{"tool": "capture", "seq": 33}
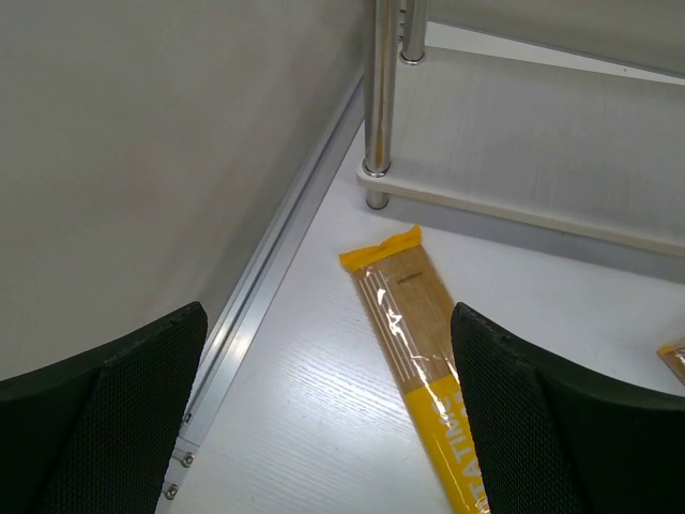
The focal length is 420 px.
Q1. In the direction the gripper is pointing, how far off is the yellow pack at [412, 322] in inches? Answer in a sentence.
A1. In the pointing direction, the distance still to close between the jaws and the yellow pack at [412, 322] is 5.1 in.

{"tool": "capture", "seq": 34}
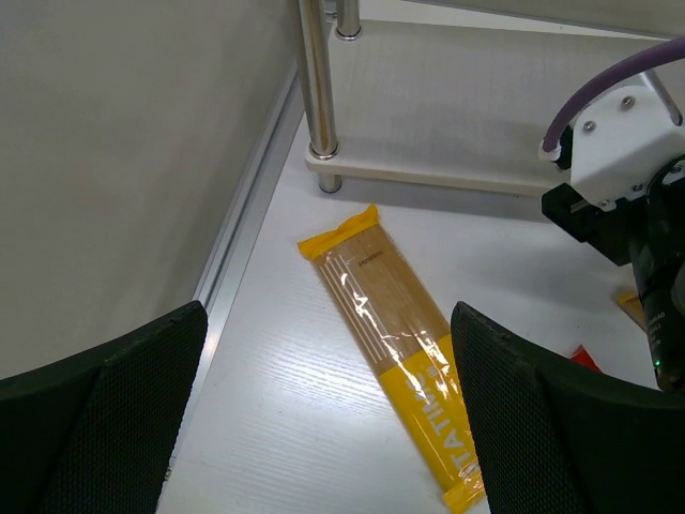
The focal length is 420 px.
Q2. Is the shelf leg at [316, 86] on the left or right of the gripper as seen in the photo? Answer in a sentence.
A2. The shelf leg at [316, 86] is positioned to the gripper's left.

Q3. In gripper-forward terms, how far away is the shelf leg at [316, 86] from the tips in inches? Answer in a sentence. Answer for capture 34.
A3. Counting only the direction the gripper points, the shelf leg at [316, 86] is ahead of the jaw tips by 9.1 in.

